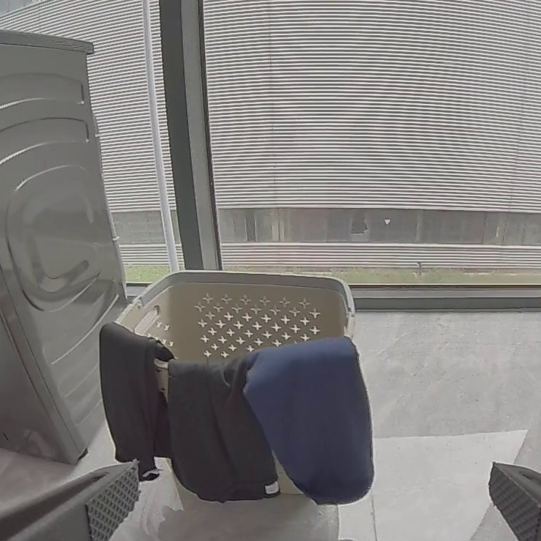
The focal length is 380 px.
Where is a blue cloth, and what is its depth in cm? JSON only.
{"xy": [305, 392], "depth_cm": 49.0}
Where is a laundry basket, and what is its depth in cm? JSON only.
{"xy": [212, 318], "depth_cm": 79.3}
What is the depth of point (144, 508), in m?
0.63
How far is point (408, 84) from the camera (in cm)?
106.6
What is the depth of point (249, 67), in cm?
106.1
